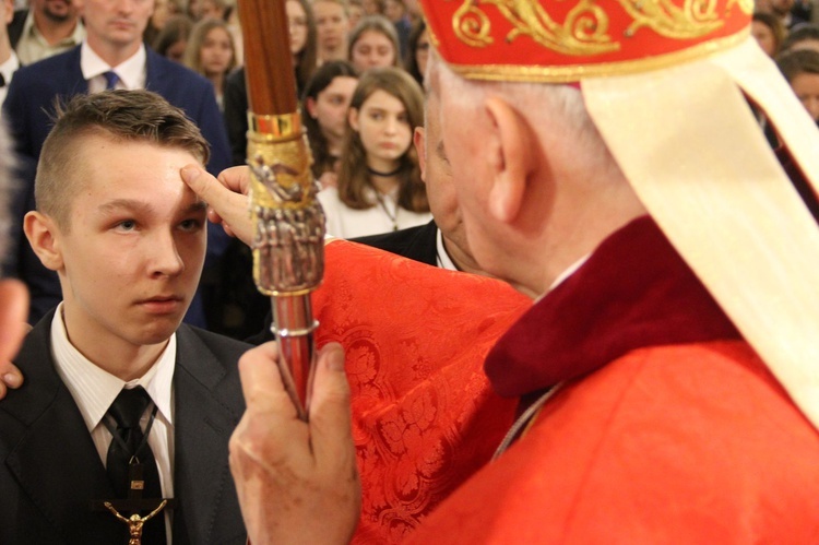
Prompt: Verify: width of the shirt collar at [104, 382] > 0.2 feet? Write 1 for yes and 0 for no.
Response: 1

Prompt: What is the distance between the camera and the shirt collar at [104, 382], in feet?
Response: 6.0

